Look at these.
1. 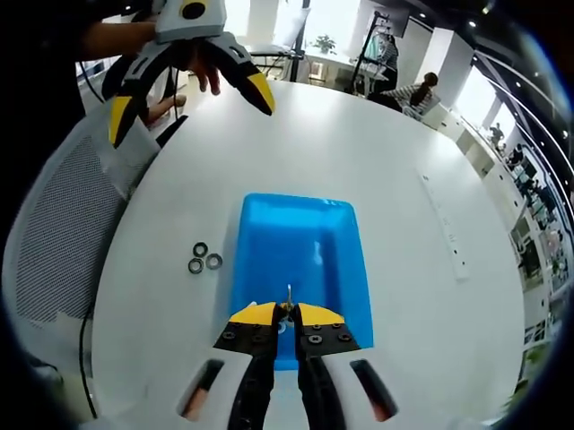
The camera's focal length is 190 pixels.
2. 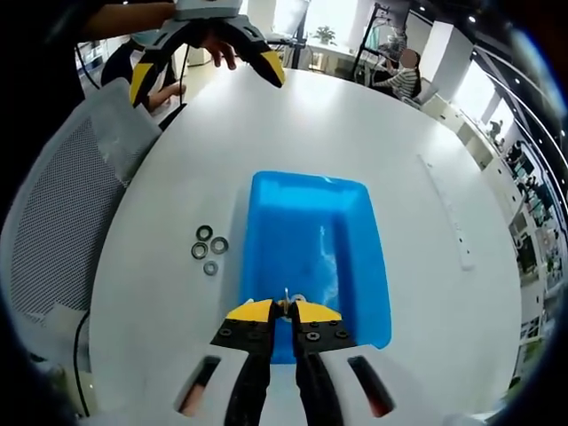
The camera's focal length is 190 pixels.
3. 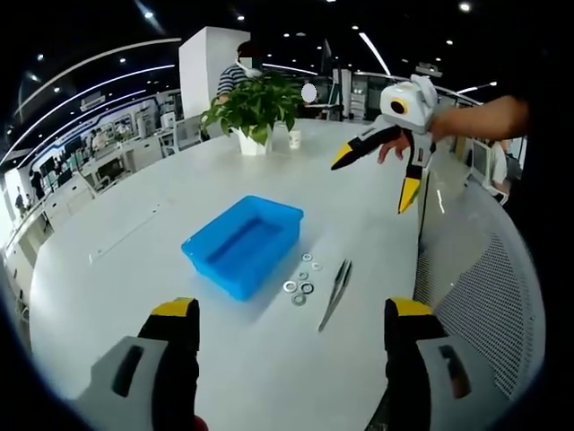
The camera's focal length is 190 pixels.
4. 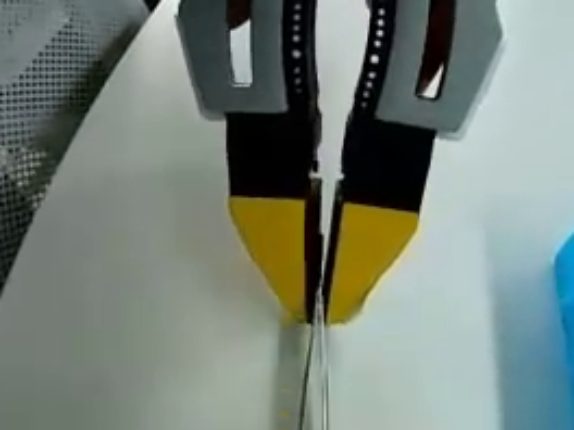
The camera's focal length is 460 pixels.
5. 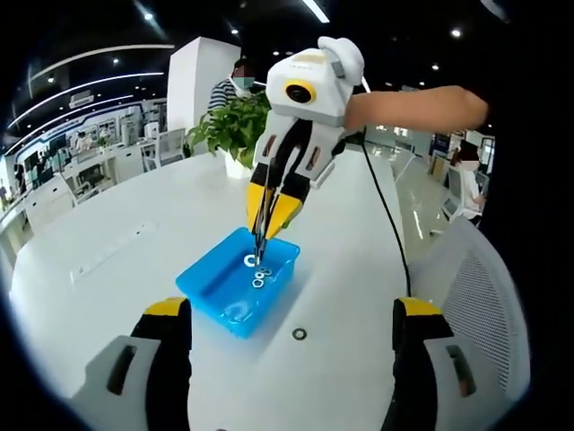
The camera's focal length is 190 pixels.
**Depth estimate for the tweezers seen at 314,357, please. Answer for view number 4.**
Approx. 14.0 cm

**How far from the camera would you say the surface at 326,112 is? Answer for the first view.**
Approx. 46.7 cm

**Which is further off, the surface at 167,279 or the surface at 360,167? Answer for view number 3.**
The surface at 360,167

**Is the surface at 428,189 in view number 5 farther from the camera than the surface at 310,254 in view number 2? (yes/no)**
Yes

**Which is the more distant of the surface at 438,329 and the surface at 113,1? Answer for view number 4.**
The surface at 113,1

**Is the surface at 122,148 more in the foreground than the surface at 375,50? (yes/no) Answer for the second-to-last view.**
No

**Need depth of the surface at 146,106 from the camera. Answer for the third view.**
Approx. 350.4 cm

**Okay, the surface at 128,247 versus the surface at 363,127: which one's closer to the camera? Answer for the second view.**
The surface at 128,247

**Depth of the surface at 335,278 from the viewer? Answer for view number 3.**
Approx. 25.9 cm

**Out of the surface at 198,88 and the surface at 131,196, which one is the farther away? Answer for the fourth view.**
The surface at 131,196

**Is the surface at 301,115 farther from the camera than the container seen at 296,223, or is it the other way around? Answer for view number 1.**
The surface at 301,115

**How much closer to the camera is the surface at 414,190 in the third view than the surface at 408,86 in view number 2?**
109.7 cm

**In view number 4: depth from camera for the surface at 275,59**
Approx. 10.5 cm

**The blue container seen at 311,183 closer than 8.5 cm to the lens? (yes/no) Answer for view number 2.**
No

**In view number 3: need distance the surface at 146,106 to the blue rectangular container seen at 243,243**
Approx. 599.7 cm

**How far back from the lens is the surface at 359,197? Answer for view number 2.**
Approx. 19.6 cm

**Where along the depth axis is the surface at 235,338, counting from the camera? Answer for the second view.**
Approx. 6.4 cm

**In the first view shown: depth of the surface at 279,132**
Approx. 36.7 cm

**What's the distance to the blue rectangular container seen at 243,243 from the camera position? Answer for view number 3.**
Approx. 32.1 cm

